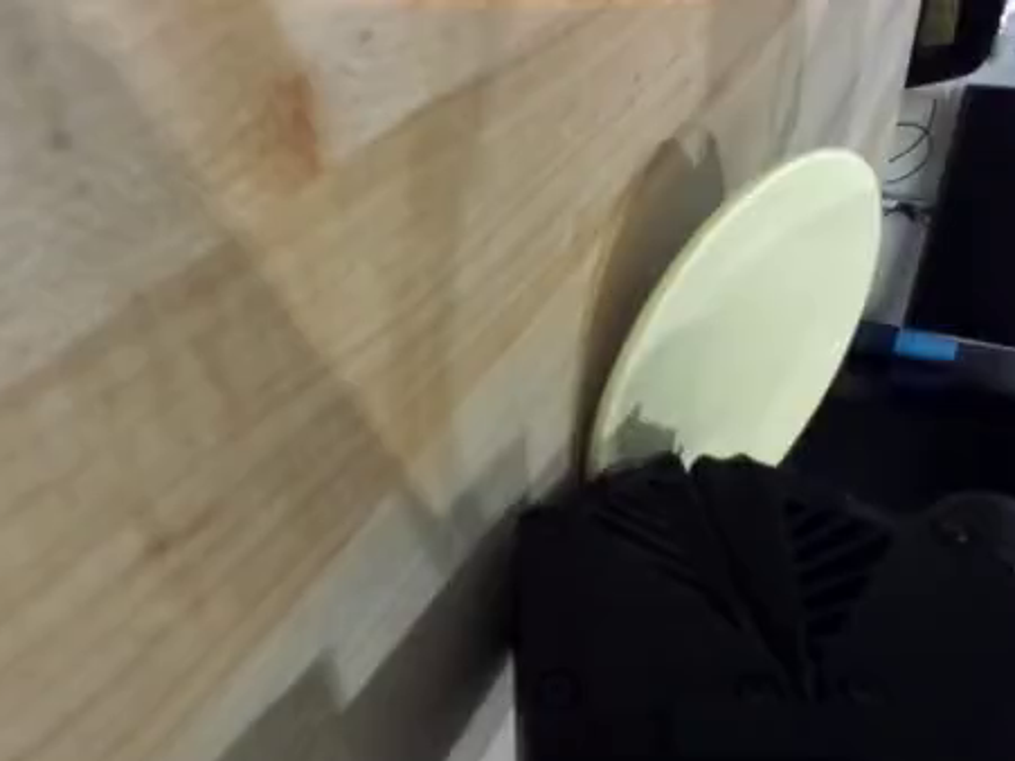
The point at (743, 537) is 4 centimeters above the tabletop.
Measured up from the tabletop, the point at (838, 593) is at 6 centimeters.
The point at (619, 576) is 3 centimeters above the tabletop.
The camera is 6 centimeters above the tabletop.
